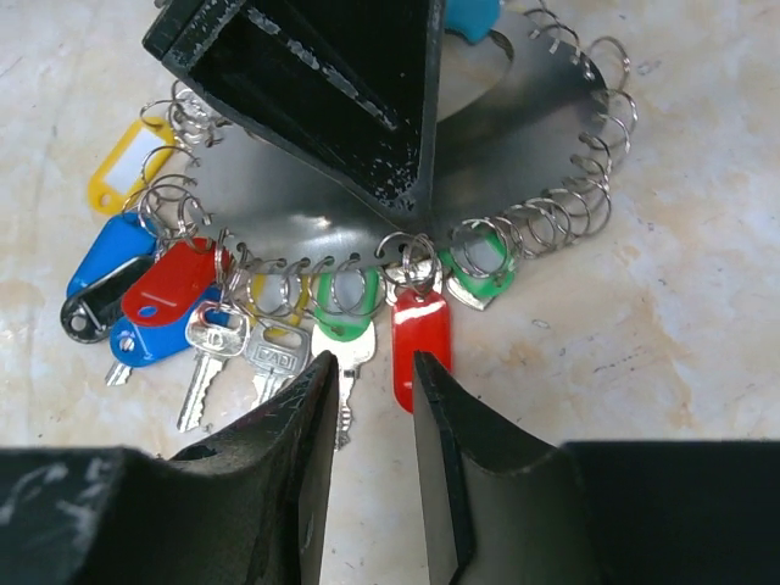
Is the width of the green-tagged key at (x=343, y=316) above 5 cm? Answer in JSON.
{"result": false}
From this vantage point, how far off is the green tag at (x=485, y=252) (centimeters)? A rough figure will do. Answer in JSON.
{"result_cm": 19}
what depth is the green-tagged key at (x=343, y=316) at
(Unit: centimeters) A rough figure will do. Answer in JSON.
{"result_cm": 19}
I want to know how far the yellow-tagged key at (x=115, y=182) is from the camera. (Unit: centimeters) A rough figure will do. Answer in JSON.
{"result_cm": 21}
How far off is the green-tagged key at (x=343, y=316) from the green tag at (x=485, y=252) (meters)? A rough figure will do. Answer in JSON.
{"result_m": 0.06}
